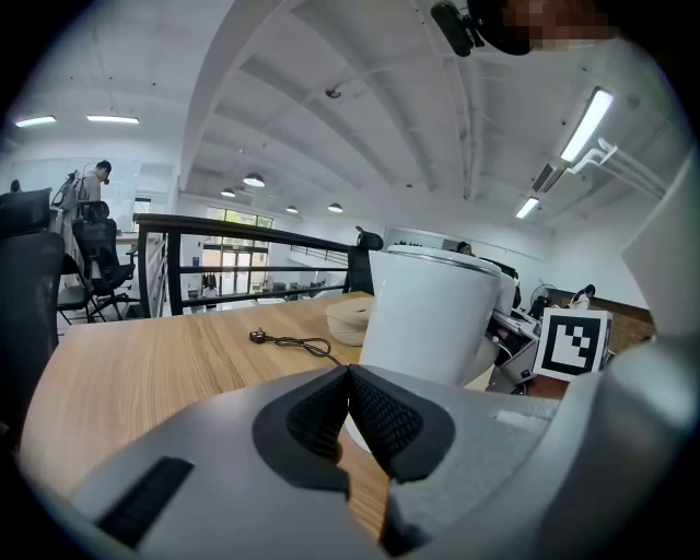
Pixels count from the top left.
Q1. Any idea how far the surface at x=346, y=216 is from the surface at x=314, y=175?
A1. 200.8 cm

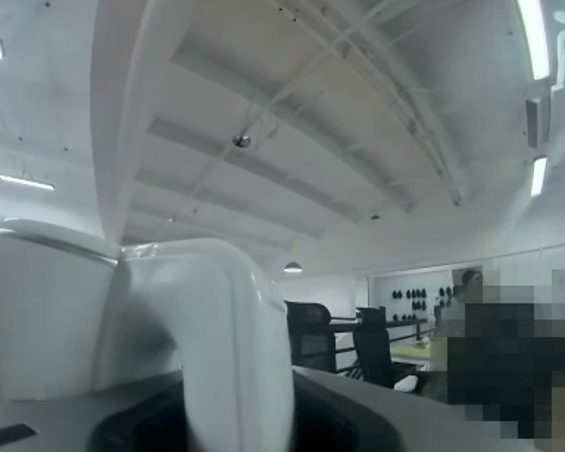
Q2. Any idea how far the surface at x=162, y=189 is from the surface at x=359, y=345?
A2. 473.3 cm

